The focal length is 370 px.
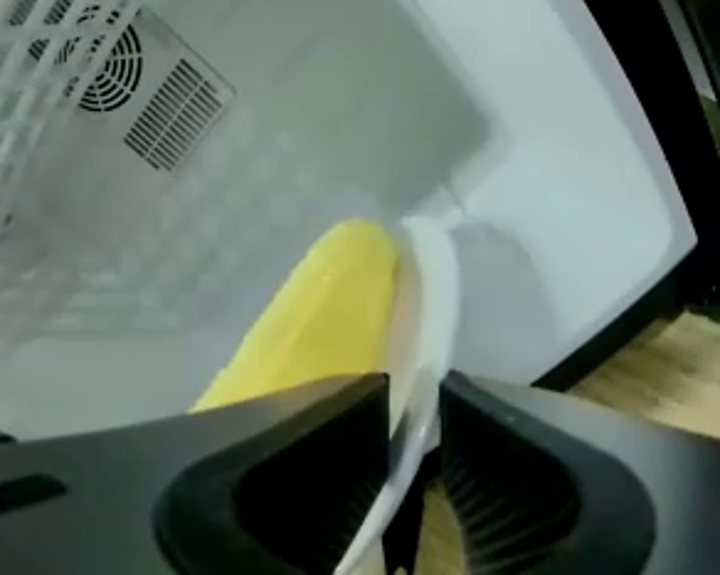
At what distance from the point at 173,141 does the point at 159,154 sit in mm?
18

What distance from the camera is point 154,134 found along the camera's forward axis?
274mm

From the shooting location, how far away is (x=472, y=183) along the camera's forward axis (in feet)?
0.74

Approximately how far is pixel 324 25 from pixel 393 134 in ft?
0.32

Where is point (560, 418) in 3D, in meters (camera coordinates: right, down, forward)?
(0.045, 0.032, 0.079)

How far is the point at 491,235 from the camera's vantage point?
0.613ft

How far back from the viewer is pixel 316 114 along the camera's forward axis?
26.8 cm

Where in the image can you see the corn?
(297, 312)

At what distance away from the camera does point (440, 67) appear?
9.27 inches

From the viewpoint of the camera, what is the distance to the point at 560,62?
80 mm

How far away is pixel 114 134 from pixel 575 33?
33.6 centimetres

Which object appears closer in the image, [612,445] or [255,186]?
[612,445]

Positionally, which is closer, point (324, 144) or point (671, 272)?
point (671, 272)

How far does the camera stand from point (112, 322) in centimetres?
33.4

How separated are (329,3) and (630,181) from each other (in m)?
0.23

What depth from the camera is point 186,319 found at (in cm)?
38.3

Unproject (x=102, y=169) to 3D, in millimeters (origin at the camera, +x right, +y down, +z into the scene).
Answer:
(-228, -91, 289)

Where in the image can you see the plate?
(430,307)

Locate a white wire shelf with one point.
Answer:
[50, 70]
